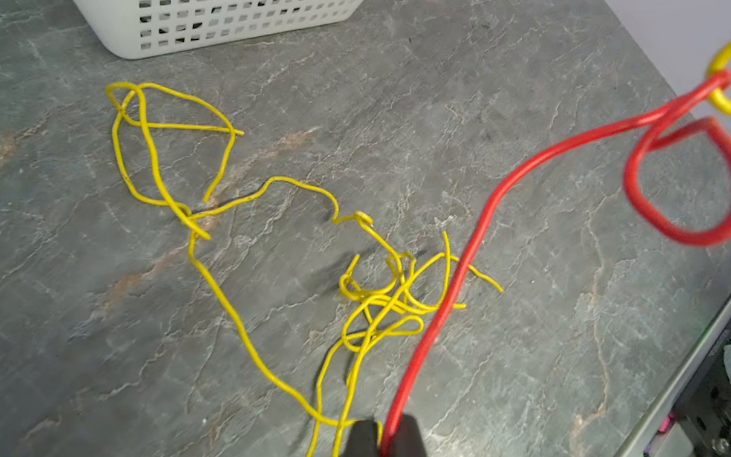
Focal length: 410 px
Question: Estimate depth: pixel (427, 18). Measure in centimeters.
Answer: 40.2 centimeters.

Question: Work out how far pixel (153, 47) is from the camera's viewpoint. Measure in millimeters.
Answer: 263 millimeters.

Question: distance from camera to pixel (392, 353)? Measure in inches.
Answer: 10.4 inches.

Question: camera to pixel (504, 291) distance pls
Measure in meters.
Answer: 0.312 meters.

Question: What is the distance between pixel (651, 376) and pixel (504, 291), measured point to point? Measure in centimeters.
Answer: 14.5 centimeters.

